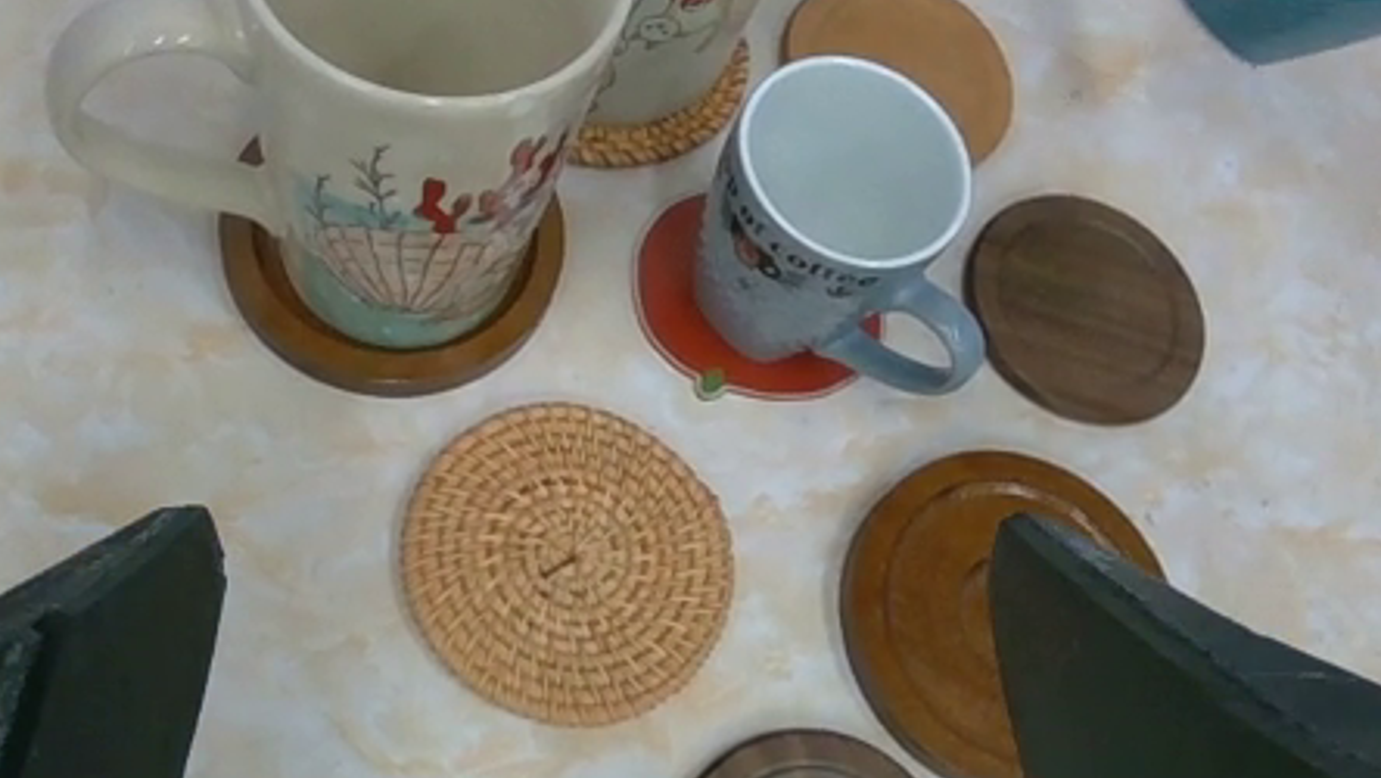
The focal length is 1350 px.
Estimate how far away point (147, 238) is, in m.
0.424
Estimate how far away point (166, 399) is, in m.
0.403
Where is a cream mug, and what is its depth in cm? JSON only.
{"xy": [430, 35], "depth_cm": 38.4}
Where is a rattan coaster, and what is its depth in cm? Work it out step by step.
Location: (567, 558)
Opposite edges: (414, 488), (717, 640)
Apparent size = sqrt((717 - 414)**2 + (640 - 488)**2) = 339 px
True size ~ 10.1 cm
Depth = focal length * true size / apparent size = 1350 * 10.1 / 339 = 40.2 cm
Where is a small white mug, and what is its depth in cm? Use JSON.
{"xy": [835, 206], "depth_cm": 41.4}
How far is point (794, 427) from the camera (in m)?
0.439
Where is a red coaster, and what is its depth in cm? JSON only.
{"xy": [670, 300], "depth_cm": 44.7}
